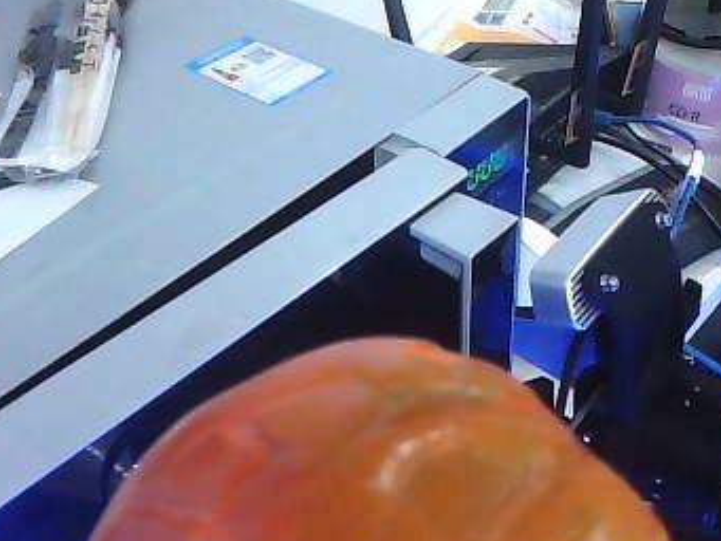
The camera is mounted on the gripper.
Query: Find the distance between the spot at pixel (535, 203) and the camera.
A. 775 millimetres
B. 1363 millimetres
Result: A
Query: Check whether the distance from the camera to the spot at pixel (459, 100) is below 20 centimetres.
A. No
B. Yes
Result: A
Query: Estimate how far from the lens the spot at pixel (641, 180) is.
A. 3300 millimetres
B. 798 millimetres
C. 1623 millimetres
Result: B
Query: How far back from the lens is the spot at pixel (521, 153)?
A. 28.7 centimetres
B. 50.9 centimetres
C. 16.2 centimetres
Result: B
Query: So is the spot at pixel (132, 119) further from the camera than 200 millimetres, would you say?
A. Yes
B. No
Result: A
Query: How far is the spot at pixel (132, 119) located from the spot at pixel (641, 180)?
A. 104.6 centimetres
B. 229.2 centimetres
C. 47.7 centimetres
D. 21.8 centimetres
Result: C
